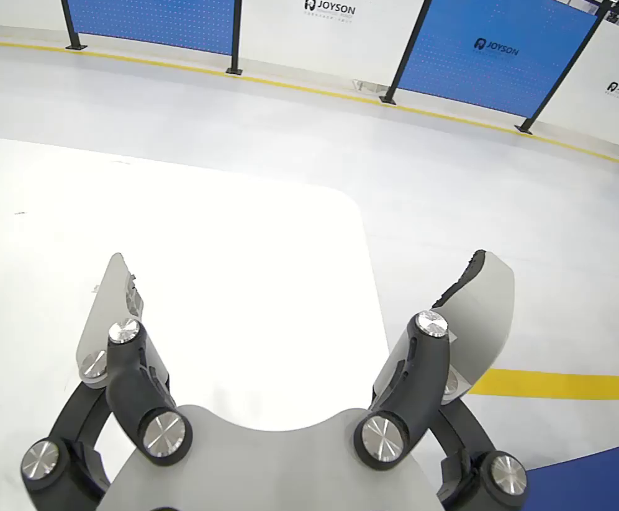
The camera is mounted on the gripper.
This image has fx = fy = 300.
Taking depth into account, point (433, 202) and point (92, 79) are 2.43 metres apart.
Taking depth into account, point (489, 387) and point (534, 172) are 1.95 metres apart.
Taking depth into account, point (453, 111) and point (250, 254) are 3.05 metres apart.
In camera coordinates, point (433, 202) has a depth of 1.74 metres.
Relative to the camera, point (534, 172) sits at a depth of 2.28 metres.
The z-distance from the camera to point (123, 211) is 0.35 metres.
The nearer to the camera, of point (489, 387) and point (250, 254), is point (250, 254).
